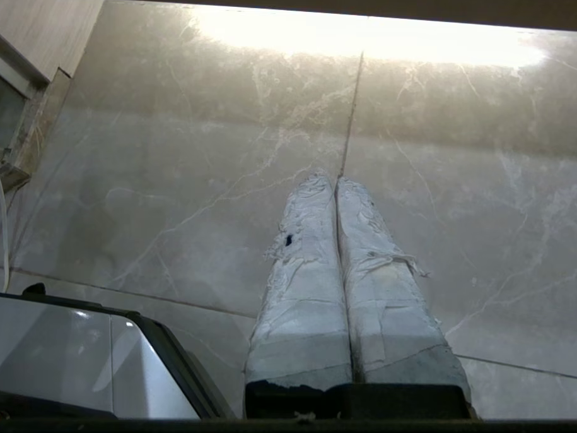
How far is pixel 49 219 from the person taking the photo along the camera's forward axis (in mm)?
714

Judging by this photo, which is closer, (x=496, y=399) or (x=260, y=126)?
(x=496, y=399)

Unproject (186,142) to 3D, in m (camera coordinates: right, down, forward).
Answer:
(-0.182, -0.132, 0.728)

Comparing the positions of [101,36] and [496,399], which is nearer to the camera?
[496,399]

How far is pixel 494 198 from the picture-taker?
62.6cm

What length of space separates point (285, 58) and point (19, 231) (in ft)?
1.848

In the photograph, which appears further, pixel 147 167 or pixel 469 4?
pixel 147 167

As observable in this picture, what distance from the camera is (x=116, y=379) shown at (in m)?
0.406

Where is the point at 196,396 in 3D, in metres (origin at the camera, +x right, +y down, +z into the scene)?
(-0.092, 0.178, 0.407)

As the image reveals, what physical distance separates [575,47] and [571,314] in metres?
0.463

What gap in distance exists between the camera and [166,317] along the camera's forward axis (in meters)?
0.634

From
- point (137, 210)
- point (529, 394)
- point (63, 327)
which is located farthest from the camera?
point (137, 210)

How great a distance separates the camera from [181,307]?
634 mm

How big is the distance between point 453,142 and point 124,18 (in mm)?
695

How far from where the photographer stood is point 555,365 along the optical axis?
547 millimetres

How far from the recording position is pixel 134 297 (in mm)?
649

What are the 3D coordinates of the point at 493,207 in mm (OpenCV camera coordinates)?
(315, -14, 622)

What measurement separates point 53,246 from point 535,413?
773mm

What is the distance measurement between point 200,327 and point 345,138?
38.4 cm

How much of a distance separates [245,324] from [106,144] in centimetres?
41.8

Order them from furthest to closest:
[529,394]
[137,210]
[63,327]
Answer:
[137,210]
[529,394]
[63,327]

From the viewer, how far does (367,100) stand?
0.708 metres

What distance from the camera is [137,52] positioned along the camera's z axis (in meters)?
0.810
